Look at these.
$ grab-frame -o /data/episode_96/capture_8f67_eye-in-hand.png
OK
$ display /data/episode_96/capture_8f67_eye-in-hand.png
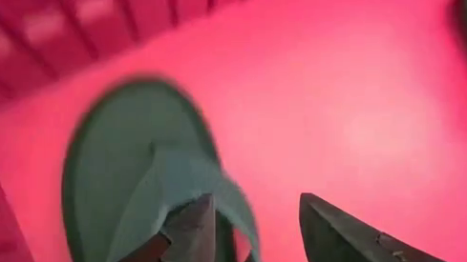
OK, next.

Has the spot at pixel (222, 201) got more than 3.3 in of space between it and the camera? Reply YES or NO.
YES.
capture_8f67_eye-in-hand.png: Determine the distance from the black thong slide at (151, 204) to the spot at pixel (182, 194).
I get 0.7 in.
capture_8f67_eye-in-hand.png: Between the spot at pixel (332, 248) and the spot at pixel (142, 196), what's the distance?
Approximately 5.0 in.
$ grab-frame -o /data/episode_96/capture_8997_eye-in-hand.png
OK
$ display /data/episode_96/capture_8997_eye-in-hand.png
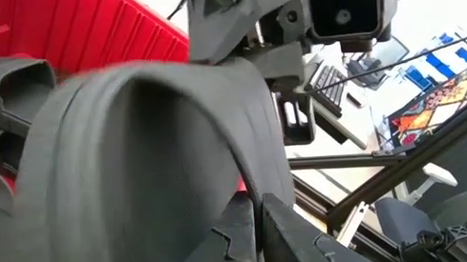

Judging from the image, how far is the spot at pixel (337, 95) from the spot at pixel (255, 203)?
~42.4 in
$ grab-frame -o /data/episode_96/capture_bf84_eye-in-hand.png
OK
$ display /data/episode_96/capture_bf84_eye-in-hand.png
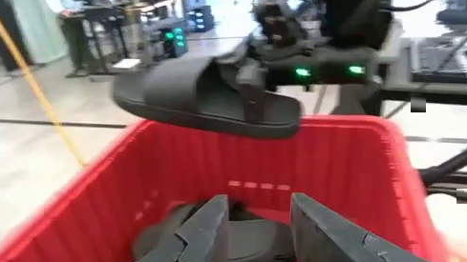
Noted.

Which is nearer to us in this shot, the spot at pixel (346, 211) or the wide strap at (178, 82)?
The wide strap at (178, 82) is in front.
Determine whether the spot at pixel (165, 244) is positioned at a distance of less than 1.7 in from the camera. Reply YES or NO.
NO.
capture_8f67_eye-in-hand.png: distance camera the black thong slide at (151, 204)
The depth is 6.6 in.
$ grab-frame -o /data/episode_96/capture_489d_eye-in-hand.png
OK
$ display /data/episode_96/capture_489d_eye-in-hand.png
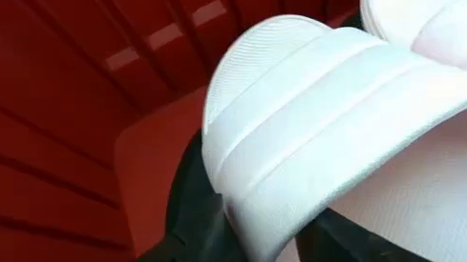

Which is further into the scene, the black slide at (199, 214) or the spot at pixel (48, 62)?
The spot at pixel (48, 62) lies farther out.
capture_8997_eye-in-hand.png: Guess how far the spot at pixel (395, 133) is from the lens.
About 160.9 in from the camera.
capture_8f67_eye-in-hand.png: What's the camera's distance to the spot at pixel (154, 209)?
Close to 6.5 in.
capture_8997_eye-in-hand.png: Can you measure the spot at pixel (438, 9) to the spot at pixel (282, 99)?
Around 171.1 in.
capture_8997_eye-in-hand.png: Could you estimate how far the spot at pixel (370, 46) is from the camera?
The depth is 8.2 in.
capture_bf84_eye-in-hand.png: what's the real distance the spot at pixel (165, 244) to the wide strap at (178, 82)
11.9 in or so.
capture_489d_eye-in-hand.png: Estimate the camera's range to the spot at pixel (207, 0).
I'd say 8.0 in.
